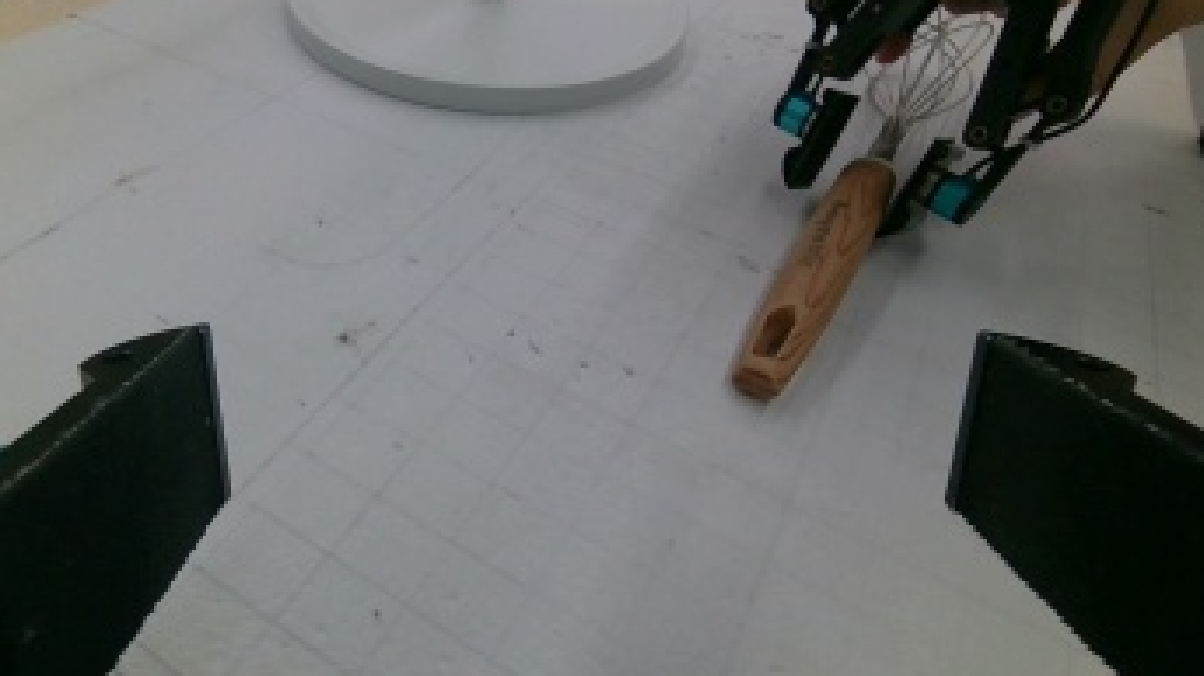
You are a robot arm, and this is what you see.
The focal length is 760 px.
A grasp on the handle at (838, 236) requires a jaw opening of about 0.021 meters.
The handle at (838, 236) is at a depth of 0.262 meters.
